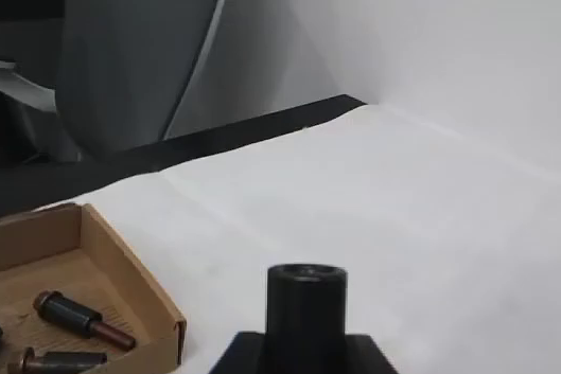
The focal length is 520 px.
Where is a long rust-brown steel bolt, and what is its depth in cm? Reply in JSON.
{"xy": [62, 312], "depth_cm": 33.9}
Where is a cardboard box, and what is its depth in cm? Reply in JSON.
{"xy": [64, 249], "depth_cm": 40.6}
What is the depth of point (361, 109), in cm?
74.4
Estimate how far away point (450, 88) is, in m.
0.701
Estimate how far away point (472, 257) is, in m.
0.475
